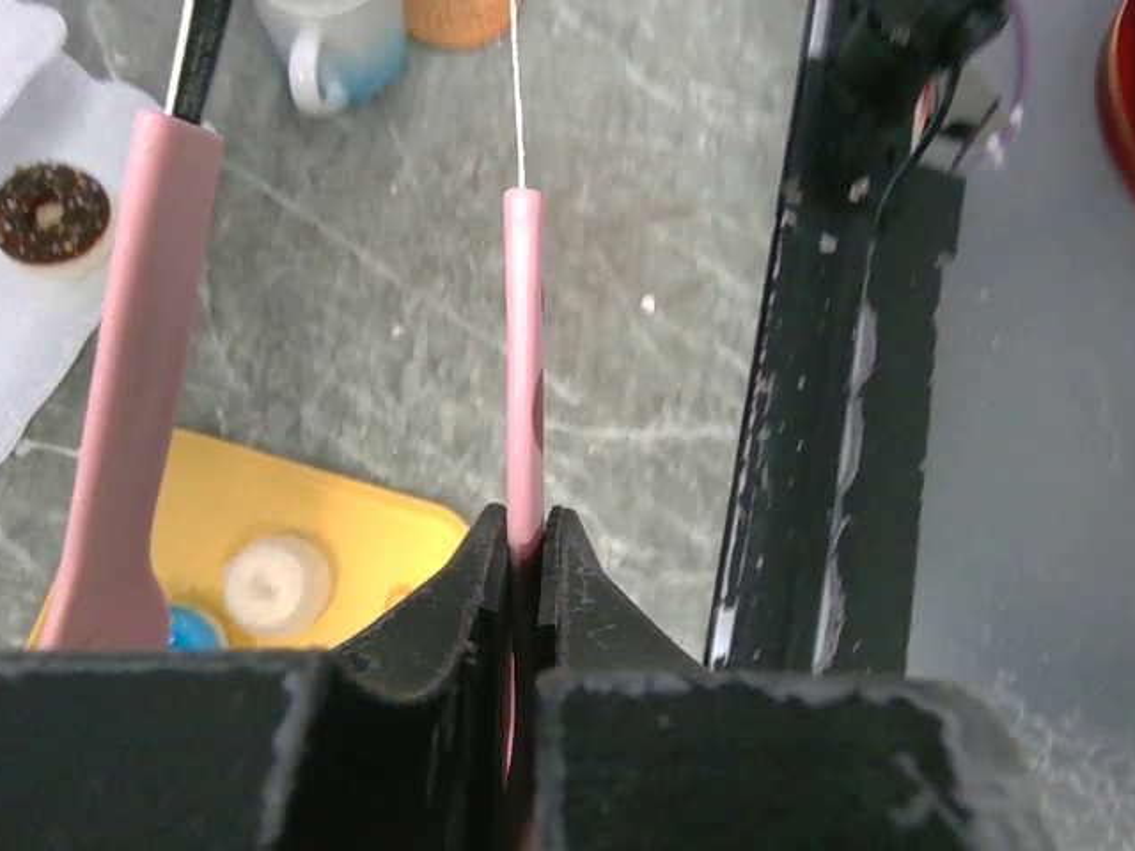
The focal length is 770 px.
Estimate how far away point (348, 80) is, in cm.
48.2
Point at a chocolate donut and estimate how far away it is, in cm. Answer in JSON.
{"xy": [50, 204], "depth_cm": 45.6}
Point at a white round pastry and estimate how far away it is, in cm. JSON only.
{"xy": [279, 580], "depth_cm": 41.2}
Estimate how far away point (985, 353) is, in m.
0.506
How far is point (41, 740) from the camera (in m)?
0.032
